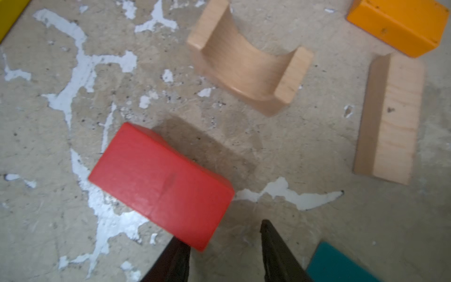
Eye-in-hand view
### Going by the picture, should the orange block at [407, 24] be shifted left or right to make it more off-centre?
right

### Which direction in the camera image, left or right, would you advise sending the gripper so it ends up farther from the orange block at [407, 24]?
left

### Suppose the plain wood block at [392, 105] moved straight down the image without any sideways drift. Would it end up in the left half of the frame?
no

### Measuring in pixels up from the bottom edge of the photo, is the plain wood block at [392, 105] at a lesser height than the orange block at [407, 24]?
yes

